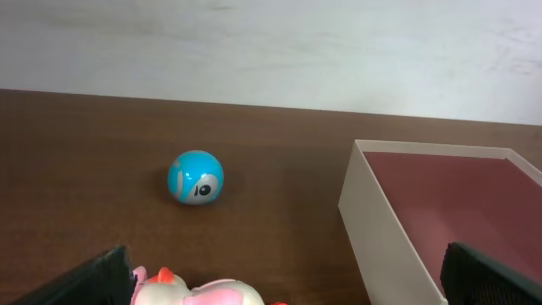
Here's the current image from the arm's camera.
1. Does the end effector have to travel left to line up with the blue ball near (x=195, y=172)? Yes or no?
yes
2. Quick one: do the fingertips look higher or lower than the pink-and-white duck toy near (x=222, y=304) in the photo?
The fingertips are higher in the photo.
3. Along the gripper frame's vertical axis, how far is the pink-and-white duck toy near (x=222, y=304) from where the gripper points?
Go 0.112 metres down.
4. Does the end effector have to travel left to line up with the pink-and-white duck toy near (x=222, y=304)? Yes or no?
yes
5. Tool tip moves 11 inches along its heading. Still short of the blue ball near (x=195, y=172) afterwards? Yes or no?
no
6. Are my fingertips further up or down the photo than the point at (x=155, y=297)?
The fingertips are further up in the photo.
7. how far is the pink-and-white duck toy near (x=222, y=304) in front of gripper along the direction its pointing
0.073 metres ahead.
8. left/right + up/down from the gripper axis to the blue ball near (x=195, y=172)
The gripper should go 0.098 metres left and 0.098 metres down.
